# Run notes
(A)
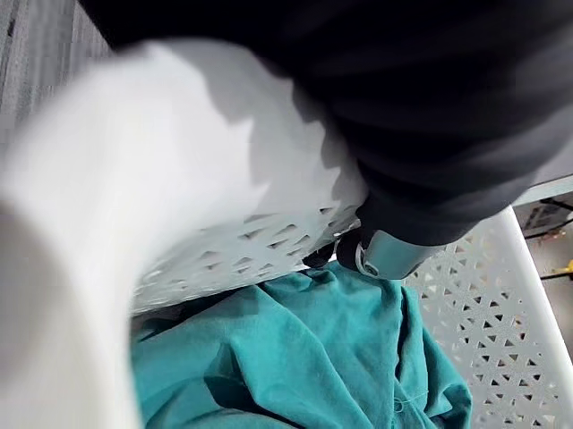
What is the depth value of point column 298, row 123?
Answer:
2.2 inches
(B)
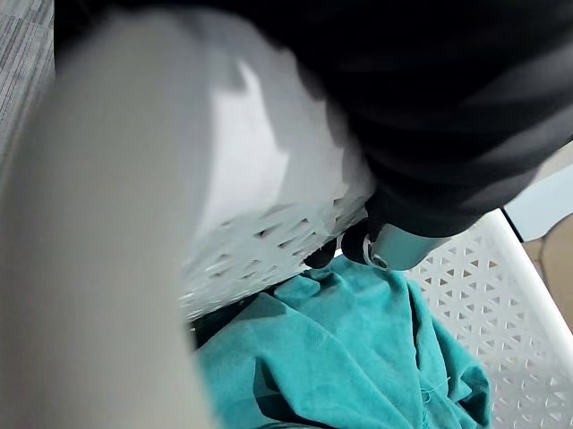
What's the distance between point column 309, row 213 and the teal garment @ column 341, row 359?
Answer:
3.2 inches
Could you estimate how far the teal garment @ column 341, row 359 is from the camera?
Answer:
4.6 inches
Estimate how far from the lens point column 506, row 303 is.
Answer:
7.8 inches
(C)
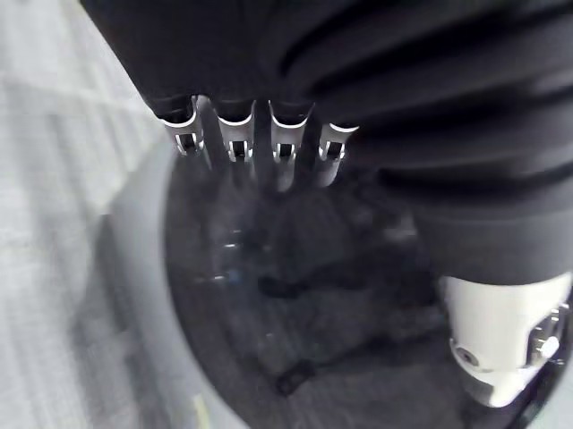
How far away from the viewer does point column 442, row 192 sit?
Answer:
2.5 inches
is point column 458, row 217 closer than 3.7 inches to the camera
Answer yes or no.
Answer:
yes
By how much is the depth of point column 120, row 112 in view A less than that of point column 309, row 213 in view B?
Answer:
1.0 inches
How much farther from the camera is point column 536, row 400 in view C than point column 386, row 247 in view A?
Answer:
3.9 inches
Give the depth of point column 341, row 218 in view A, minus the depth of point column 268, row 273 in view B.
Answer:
-1.1 inches
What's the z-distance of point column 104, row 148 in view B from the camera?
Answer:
1.8 inches
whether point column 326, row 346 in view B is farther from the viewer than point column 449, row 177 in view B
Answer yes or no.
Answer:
yes
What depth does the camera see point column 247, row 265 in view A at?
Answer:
3.6 inches
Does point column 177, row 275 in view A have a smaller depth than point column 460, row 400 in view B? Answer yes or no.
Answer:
yes
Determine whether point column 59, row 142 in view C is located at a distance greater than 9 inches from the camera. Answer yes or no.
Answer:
yes
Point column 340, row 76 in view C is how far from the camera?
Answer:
2.2 inches
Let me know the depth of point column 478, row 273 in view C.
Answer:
3.1 inches
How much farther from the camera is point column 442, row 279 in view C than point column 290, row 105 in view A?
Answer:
1.4 inches
